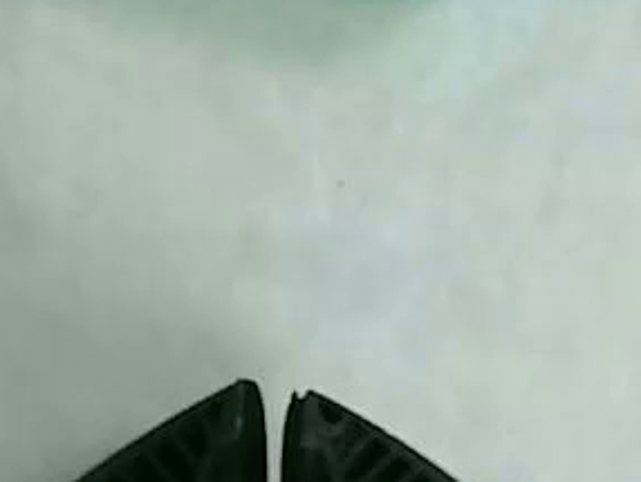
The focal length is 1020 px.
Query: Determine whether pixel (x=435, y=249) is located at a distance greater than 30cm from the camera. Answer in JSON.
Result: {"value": false}
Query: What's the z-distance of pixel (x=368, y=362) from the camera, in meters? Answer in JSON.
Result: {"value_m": 0.177}
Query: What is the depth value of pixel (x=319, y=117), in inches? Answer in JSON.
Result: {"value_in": 6.9}
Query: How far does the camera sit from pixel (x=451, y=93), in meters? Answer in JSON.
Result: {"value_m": 0.182}
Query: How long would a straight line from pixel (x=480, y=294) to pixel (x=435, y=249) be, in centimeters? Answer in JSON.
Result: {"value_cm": 1.3}
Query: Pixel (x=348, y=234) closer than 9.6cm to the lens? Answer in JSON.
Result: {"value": false}
